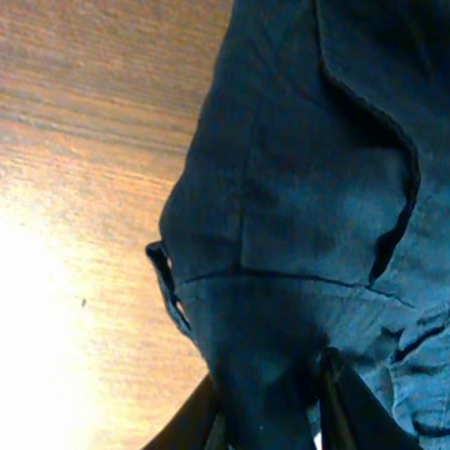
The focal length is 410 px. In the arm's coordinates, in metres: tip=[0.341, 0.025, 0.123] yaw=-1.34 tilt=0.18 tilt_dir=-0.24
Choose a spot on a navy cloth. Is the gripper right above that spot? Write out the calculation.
Navy cloth: pixel (423, 219)
Going straight down, the gripper lands at: (264, 217)
Error right in the image: about 0.079 m
Error up in the image: about 0.004 m
Image right, in the arm's axes = (cos(yaw), sin(yaw)) = (cos(-1.34), sin(-1.34)) = (0.229, -0.973)
Image up, in the arm's axes = (-sin(yaw), cos(yaw)) = (0.973, 0.229)
Move = error right * image right + error up * image up = 0.079 * (0.229, -0.973) + 0.004 * (0.973, 0.229) = (0.022, -0.076) m
Goal = tip + move = (0.341, 0.025) + (0.022, -0.076) = (0.363, -0.051) m
Length of the move = sqrt(0.022^2 + (-0.076)^2) = 0.079 m
Lined up (within 0.02 m)? 0.079 >= 0.02, so no
